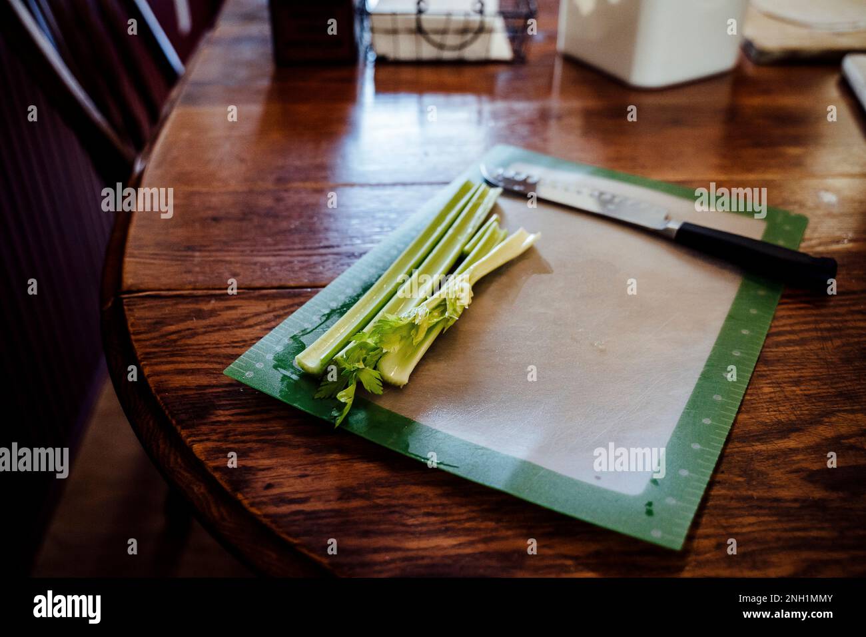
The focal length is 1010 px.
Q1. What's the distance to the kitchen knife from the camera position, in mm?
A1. 786

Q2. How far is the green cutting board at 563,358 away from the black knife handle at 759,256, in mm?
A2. 182

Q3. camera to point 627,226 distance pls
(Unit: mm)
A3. 806

